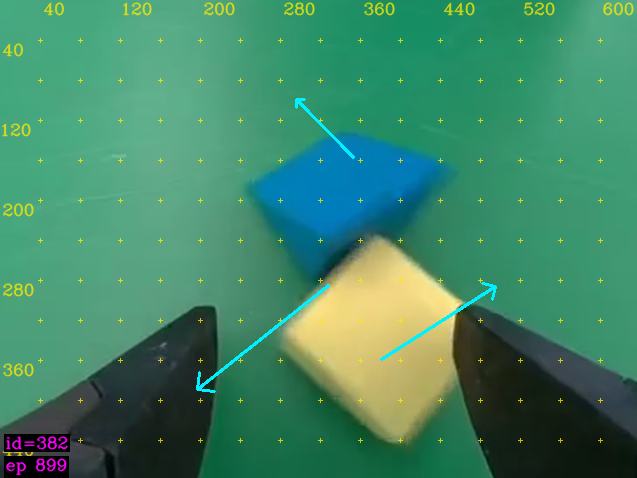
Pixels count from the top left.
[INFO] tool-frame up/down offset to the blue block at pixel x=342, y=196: up 2.3 cm
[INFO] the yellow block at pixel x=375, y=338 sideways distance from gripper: right 0.8 cm
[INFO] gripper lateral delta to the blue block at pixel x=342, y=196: right 0.2 cm
